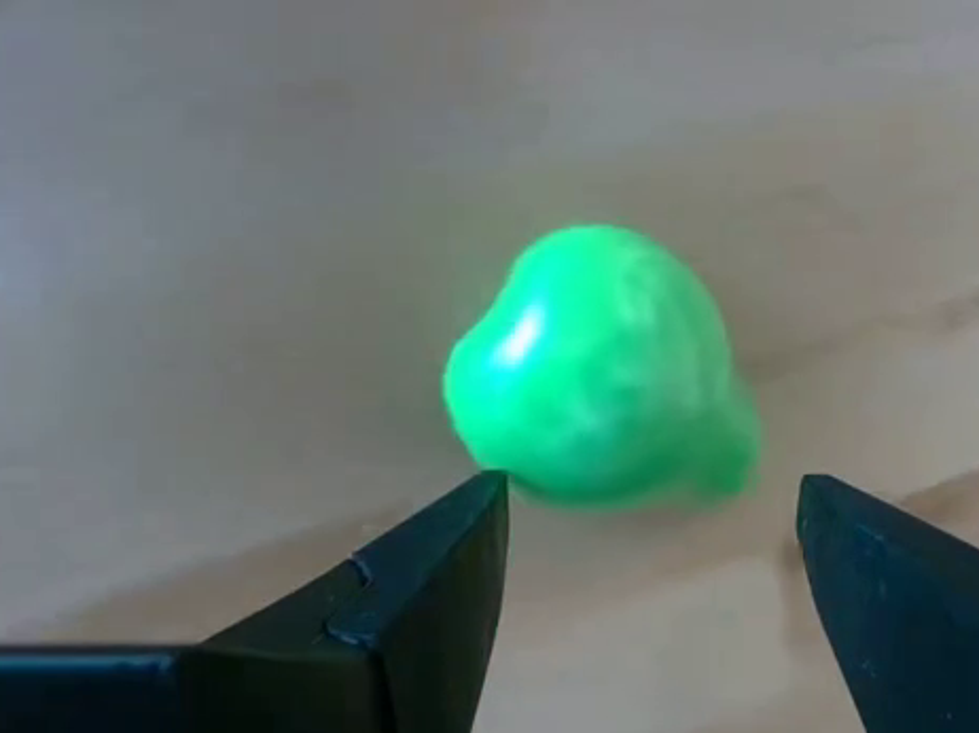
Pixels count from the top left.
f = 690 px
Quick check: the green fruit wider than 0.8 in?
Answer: Yep
